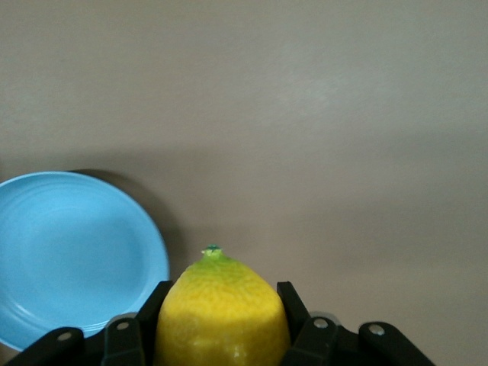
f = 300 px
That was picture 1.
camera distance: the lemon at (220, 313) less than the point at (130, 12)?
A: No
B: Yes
B

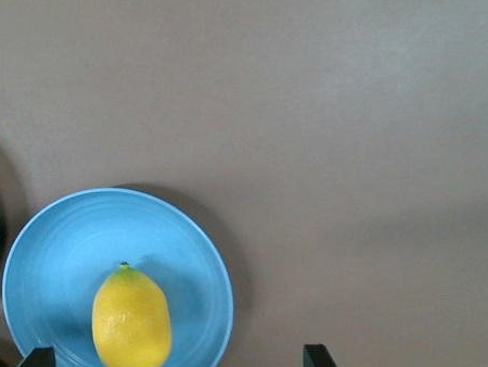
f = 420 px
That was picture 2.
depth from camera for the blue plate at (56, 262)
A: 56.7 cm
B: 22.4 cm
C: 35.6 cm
C

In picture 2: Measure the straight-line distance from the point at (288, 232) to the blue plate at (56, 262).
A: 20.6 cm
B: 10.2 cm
A

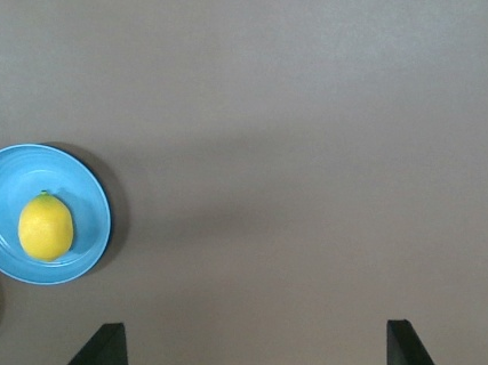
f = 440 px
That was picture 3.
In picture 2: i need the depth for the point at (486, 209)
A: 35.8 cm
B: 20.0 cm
A

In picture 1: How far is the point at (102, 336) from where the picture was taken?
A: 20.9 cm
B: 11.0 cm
B

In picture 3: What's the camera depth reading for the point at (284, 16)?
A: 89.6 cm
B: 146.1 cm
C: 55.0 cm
C

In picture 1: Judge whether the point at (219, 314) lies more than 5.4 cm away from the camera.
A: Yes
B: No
A

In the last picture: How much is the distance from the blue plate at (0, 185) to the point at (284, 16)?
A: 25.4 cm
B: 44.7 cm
B

